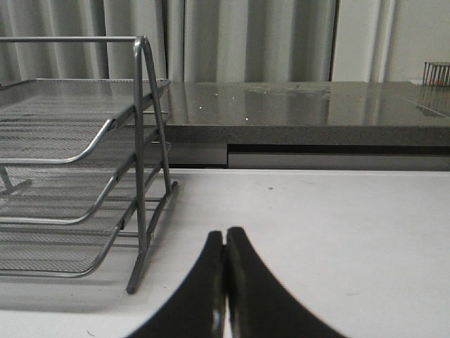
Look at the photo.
The sideways correction needed to align the end effector with the rack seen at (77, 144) is 15.7 cm to the left.
In the pointing direction, the distance still to close between the jaws and the rack is 25.0 cm.
